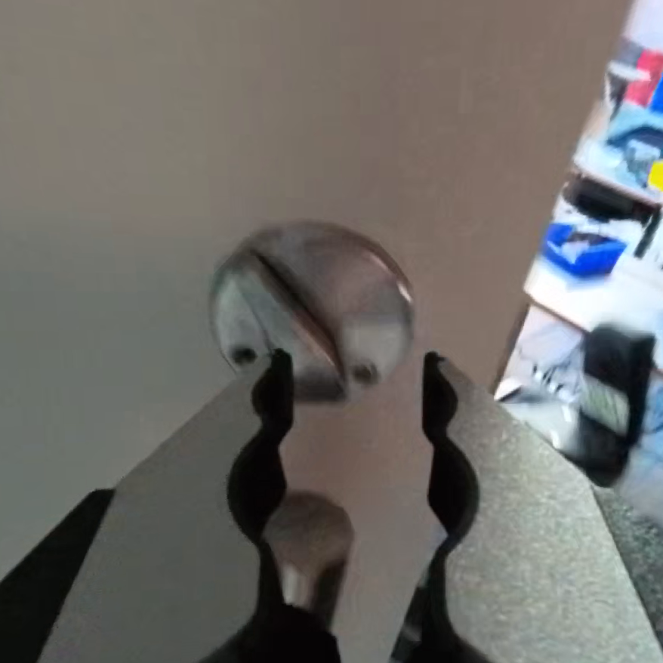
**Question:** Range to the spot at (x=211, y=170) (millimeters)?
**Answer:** It's 177 mm away.

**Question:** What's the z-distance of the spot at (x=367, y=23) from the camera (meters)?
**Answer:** I'd say 0.159 m.

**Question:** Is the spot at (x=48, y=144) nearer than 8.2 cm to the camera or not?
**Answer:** Nope.

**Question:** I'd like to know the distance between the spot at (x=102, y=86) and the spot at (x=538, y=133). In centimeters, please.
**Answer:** About 11.2 cm apart.

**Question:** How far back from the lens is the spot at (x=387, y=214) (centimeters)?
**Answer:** Its depth is about 18.2 cm.

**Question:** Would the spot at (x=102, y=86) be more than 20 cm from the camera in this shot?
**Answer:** Nope.

